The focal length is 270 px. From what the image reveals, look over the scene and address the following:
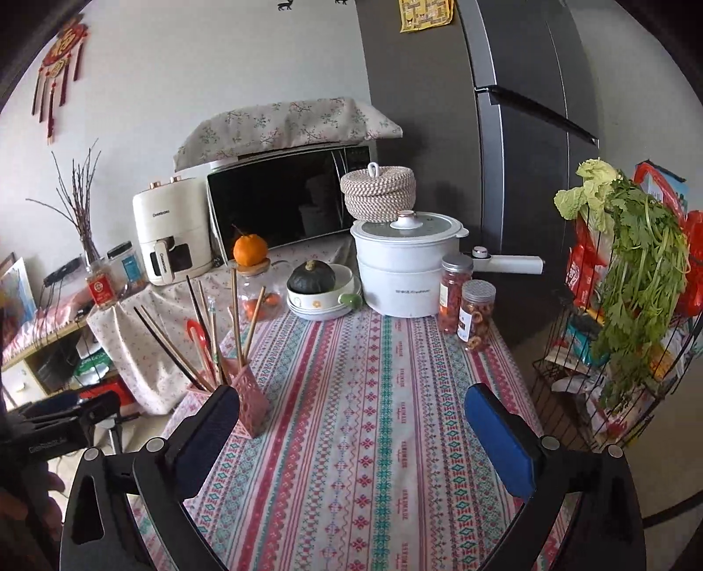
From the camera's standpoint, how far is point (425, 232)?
49.2cm

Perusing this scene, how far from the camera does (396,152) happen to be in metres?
0.804

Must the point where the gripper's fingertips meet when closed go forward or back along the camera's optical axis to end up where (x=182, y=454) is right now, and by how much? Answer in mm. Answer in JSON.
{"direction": "back", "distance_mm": 67}

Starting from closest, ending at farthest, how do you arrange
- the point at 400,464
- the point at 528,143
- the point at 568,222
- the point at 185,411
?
the point at 400,464
the point at 185,411
the point at 528,143
the point at 568,222

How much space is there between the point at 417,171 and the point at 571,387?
74.1 cm

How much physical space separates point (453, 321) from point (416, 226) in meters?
0.200

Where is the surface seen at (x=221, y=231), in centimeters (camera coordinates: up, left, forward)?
(19.8, 33.7, 61.2)

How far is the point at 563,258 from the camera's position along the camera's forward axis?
77.8cm

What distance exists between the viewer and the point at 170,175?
2.328ft

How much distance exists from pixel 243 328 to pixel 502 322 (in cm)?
72.9

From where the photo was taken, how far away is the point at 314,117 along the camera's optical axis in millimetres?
554

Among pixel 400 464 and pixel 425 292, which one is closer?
pixel 400 464

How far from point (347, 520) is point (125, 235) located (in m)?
1.087

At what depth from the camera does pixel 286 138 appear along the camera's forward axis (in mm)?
558

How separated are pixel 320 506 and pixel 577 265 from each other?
53.5 cm

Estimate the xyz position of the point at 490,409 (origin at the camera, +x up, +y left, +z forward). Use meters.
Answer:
(-0.037, -0.050, 0.086)

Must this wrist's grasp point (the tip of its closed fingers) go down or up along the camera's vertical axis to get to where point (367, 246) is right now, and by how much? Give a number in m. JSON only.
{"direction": "up", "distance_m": 0.154}

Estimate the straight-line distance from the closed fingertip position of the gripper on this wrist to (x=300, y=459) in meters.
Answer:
0.257

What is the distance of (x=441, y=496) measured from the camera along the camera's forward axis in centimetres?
24.6

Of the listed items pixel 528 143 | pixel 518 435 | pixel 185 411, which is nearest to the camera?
pixel 518 435

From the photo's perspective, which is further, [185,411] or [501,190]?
[501,190]

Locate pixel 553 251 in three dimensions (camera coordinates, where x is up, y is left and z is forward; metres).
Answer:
(0.196, -0.679, 0.719)

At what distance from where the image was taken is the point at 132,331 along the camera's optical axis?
62.1 centimetres

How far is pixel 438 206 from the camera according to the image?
0.747m

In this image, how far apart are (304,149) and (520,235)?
1.996ft

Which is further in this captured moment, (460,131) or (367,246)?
(460,131)

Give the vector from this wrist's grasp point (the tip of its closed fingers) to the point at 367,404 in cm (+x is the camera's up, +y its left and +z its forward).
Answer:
(-10.7, -2.0, 26.0)
